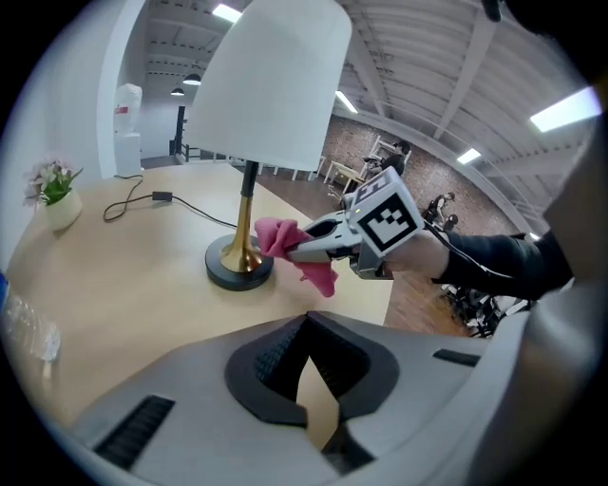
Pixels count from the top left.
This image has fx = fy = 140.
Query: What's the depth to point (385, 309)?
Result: 29.9 centimetres.
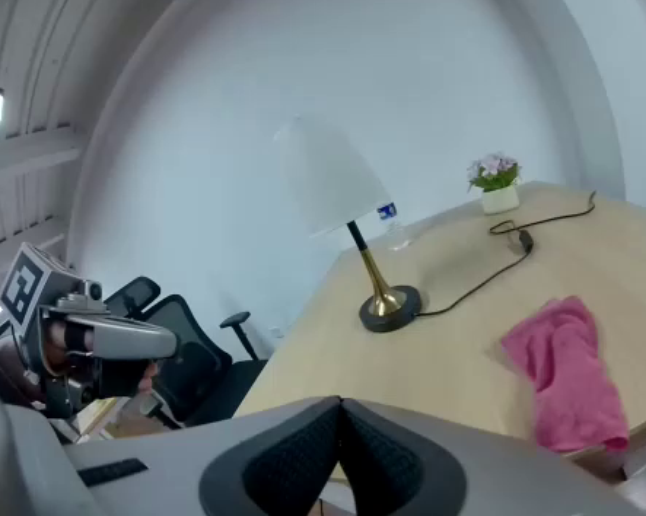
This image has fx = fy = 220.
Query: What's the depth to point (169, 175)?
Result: 137.7 centimetres.
